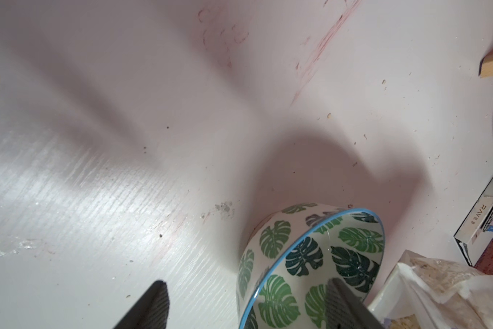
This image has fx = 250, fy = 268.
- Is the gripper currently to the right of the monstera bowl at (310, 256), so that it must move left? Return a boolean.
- false
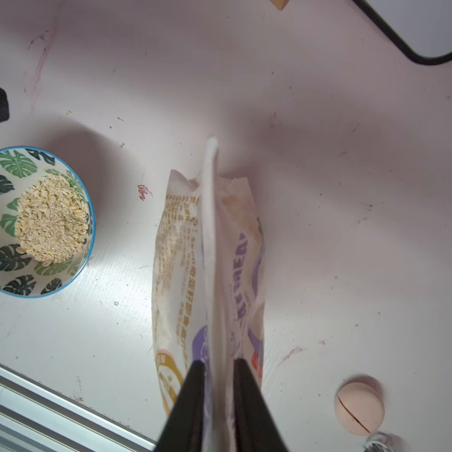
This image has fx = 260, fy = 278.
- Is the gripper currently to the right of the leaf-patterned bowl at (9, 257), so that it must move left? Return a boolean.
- true
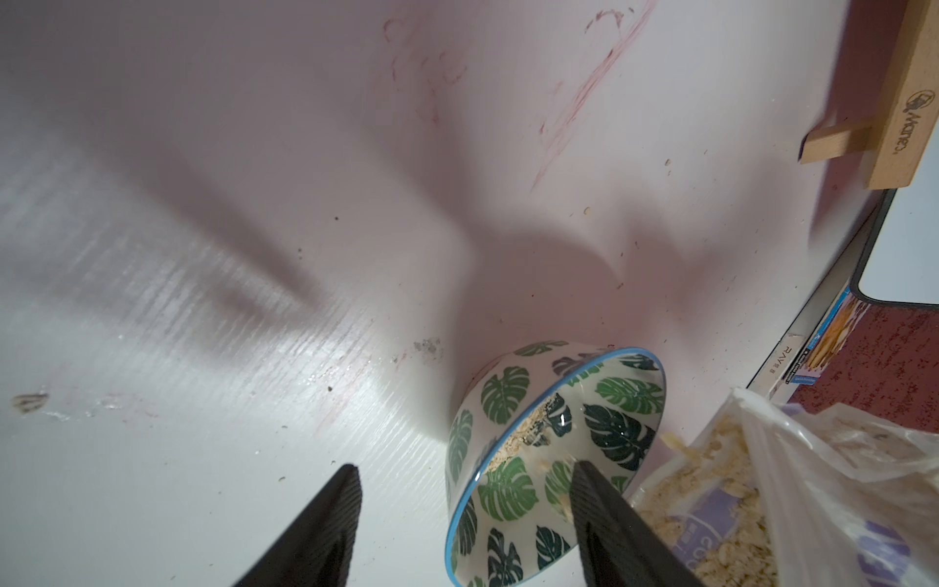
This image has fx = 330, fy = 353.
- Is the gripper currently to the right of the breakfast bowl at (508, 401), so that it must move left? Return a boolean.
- false
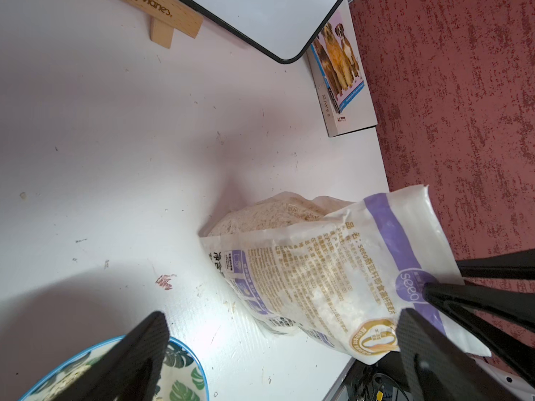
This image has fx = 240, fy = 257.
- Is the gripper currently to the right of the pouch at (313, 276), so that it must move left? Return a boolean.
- false
